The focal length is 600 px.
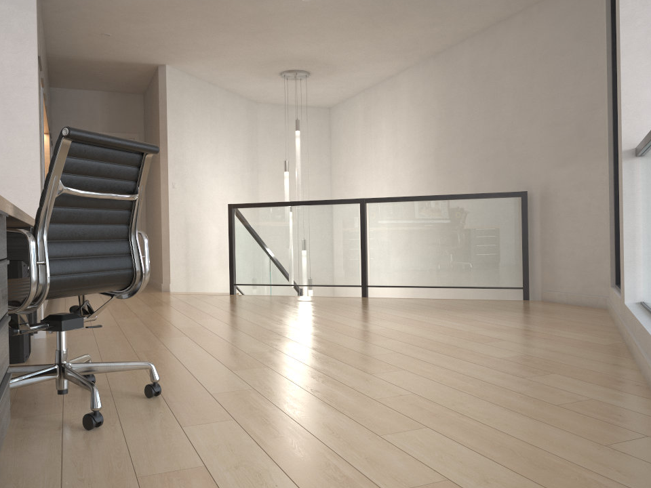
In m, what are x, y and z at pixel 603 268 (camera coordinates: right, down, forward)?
(2.23, 0.19, 4.81)

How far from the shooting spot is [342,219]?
20.3 ft

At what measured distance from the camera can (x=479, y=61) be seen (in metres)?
6.19

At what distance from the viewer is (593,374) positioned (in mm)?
2606

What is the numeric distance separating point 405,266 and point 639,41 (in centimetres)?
304

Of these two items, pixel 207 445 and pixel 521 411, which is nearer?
pixel 207 445

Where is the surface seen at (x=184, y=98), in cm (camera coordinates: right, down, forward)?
(-175, -181, 749)

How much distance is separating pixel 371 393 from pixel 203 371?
0.88 m

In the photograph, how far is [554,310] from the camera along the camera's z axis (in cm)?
478

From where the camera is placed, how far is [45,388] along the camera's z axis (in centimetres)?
257

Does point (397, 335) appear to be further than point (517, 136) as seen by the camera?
No

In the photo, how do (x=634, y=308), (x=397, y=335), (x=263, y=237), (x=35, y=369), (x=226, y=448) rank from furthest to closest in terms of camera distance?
(x=263, y=237)
(x=397, y=335)
(x=634, y=308)
(x=35, y=369)
(x=226, y=448)

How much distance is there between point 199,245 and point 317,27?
3.21 m

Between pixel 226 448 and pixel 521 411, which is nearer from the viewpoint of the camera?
pixel 226 448

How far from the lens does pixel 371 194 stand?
846 centimetres

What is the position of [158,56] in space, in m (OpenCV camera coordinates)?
(-1.89, -2.13, 6.82)

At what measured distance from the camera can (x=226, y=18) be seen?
5674mm

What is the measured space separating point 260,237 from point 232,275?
0.53 m

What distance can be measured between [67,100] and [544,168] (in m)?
6.28

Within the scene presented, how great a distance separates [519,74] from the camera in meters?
5.64

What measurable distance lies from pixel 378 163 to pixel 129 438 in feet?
22.0

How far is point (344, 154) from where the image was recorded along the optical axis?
30.3ft

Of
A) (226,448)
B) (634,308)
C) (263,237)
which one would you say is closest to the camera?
(226,448)
